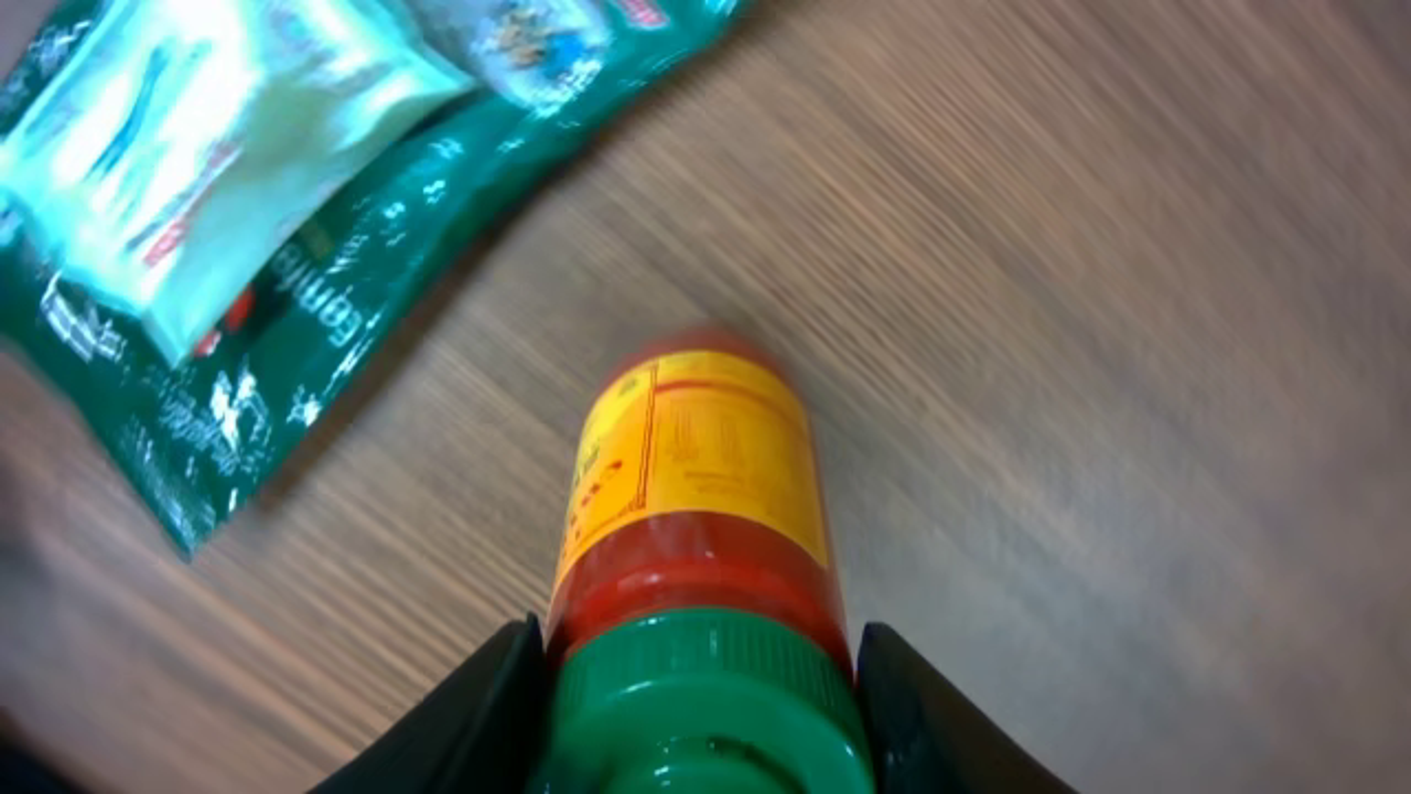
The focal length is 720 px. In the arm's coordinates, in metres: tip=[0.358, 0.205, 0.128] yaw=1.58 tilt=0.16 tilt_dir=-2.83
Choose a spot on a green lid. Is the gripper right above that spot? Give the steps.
Green lid: pixel (702, 698)
Going straight down, the gripper lands at: (697, 657)
Offset right in the image ≈ 0.002 m
Offset up in the image ≈ 0.010 m (measured parallel to the ground, though from here the point appears below the landing spot)
Image right, in the arm's axes = (cos(yaw), sin(yaw)) = (cos(1.58), sin(1.58)) = (-0.009, 1.000)
Image up, in the arm's axes = (-sin(yaw), cos(yaw)) = (-1.000, -0.009)
Move = offset right × image right + offset up × image up = 0.002 × (-0.009, 1.000) + 0.010 × (-1.000, -0.009) = (-0.010, 0.002) m
Target = tip + move = (0.358, 0.205) + (-0.010, 0.002) = (0.348, 0.207) m
Length of the move = √((-0.010)² + 0.002²) = 0.010 m
Lined up (within 0.02 m)? 0.010 < 0.02, so yes
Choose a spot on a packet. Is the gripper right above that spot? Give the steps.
Packet: pixel (199, 426)
Going straight down, the gripper lands at: (697, 657)
Offset right in the image ≈ -0.170 m
Offset up in the image ≈ -0.015 m (measured parallel to the ground, though from here the point appears above the landing spot)
Image right, in the arm's axes = (cos(yaw), sin(yaw)) = (cos(1.58), sin(1.58)) = (-0.009, 1.000)
Image up, in the arm's axes = (-sin(yaw), cos(yaw)) = (-1.000, -0.009)
Move = offset right × image right + offset up × image up = -0.170 × (-0.009, 1.000) + (-0.015) × (-1.000, -0.009) = (0.017, -0.170) m
Target = tip + move = (0.358, 0.205) + (0.017, -0.170) = (0.375, 0.035) m
Length of the move = √(0.017² + (-0.170)²) = 0.171 m
Lined up (within 0.02 m)? 0.171 ≥ 0.02, so no
